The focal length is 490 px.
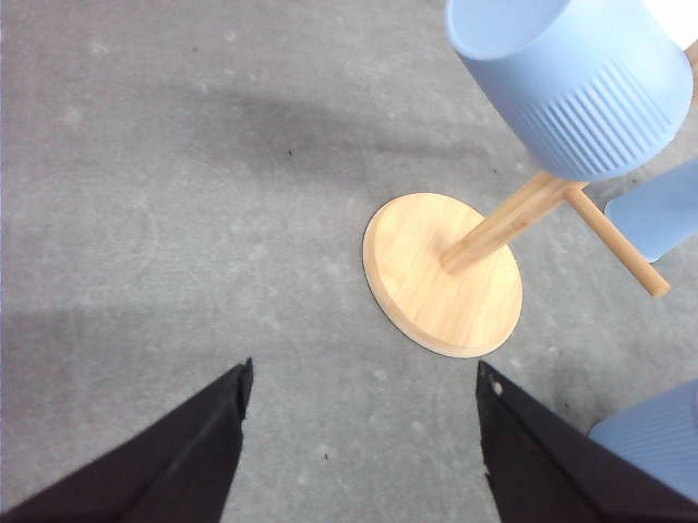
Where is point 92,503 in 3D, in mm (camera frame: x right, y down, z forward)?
(-39, 35, 71)

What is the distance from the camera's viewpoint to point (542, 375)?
0.426 metres

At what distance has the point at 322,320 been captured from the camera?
0.366 metres

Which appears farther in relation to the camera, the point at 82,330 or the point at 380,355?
the point at 380,355

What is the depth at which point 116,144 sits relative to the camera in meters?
0.365

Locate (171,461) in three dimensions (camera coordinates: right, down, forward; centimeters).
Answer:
(-3.2, 3.4, 8.3)

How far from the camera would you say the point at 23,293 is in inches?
11.61

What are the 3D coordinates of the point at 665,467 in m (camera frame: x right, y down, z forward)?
(0.191, 0.131, 0.313)

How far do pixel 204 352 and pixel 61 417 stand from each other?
0.274ft

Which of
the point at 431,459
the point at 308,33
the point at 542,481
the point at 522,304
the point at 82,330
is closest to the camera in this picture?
the point at 542,481

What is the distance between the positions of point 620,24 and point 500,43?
0.146ft

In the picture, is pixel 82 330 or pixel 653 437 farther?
pixel 653 437

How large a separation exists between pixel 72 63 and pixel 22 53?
0.110ft

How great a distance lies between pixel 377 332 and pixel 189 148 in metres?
0.205

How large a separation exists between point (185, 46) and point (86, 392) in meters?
0.304

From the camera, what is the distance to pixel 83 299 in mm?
307

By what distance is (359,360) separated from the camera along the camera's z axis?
36.2 centimetres

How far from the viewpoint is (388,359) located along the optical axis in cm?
37.3

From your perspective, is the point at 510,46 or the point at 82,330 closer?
the point at 510,46

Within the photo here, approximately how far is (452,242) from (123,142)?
274 mm

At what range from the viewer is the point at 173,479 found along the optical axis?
0.084 metres

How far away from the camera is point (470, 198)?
494 millimetres

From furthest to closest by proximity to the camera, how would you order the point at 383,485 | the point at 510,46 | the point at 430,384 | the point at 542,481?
1. the point at 430,384
2. the point at 383,485
3. the point at 510,46
4. the point at 542,481
